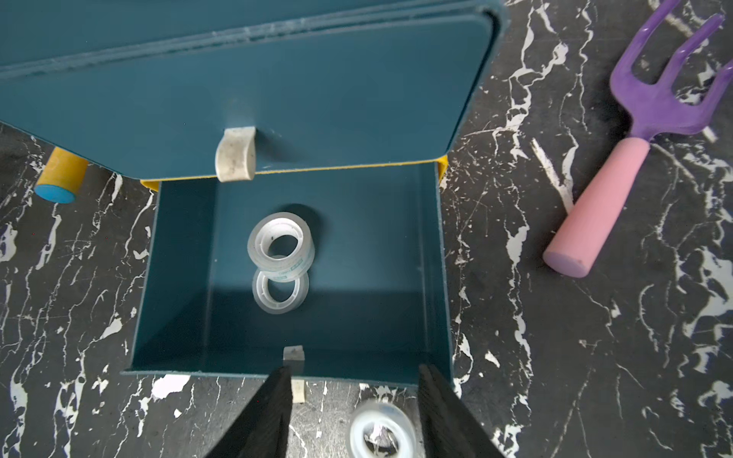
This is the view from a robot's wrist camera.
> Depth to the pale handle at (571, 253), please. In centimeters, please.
~16 centimeters
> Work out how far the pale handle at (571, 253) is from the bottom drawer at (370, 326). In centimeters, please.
~14 centimeters
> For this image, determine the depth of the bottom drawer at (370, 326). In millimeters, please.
~194 millimeters
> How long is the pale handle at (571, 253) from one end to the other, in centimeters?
~11 centimeters
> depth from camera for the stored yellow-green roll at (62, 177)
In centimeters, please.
~23 centimeters
